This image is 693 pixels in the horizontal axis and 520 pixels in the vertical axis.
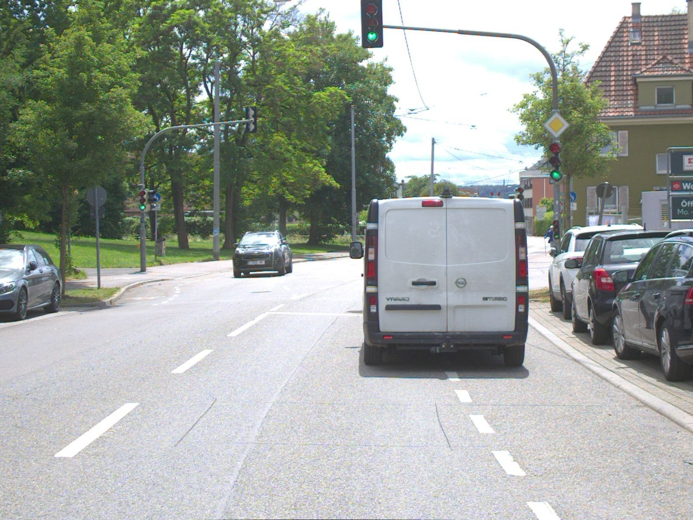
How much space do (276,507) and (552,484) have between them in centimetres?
194

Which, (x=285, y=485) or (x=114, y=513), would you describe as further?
(x=285, y=485)

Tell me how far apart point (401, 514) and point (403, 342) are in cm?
802

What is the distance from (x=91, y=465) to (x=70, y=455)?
16.5 inches

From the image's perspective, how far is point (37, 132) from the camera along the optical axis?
34.3 m

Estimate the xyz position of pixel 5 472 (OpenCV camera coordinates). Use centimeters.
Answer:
(-214, 133, 929)

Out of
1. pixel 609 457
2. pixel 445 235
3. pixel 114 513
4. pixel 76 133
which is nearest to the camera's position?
pixel 114 513

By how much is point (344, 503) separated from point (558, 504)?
1.22m

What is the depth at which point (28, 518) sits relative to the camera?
7.87 m

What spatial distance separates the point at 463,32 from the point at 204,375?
689 inches

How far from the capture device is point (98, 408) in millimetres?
12812

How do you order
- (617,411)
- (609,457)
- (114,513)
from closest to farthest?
1. (114,513)
2. (609,457)
3. (617,411)

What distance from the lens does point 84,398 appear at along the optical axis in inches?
531

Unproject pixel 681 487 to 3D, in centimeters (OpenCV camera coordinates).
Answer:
(204, 137, 908)

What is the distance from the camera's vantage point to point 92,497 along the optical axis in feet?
27.8

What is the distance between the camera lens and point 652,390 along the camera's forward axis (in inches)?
565

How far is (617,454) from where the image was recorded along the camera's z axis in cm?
1046

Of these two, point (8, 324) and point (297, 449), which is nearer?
point (297, 449)

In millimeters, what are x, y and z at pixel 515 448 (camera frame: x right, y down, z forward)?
(1235, 1371, 10878)

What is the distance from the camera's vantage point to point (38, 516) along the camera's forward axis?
26.0 feet

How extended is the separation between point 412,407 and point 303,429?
1925 mm

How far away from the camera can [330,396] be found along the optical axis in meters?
13.9

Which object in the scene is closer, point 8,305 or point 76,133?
point 8,305
